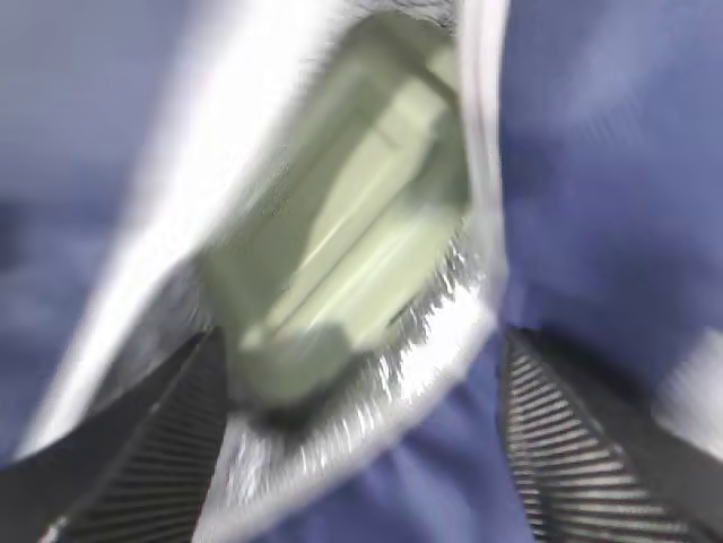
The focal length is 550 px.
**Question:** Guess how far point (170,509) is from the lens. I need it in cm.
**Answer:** About 9.1 centimetres.

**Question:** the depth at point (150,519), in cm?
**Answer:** About 8.3 centimetres.

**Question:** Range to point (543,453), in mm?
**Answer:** About 97 millimetres.

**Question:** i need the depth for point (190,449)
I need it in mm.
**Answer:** About 100 millimetres.

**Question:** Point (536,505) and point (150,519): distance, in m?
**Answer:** About 0.066 metres.

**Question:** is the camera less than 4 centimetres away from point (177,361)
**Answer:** No.

